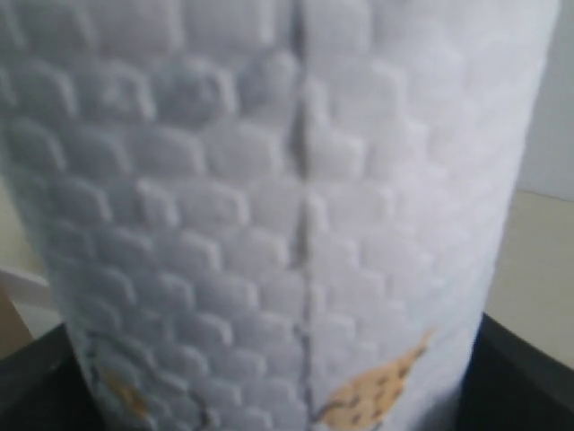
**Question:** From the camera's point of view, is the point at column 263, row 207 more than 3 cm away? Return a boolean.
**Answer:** true

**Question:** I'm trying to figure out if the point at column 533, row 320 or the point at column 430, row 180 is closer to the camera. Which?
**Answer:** the point at column 430, row 180

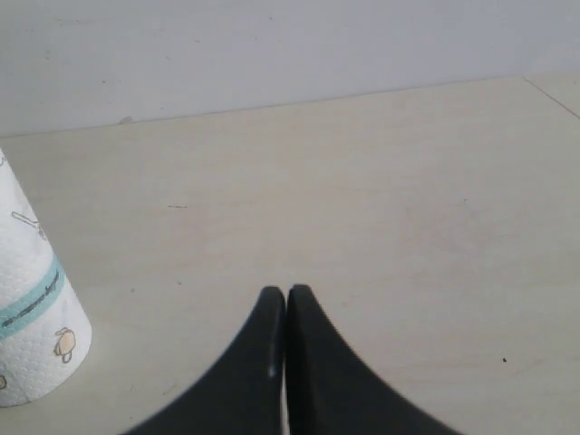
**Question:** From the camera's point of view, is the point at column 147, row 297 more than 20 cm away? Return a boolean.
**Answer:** true

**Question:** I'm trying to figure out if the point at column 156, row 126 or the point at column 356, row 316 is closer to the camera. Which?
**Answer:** the point at column 356, row 316

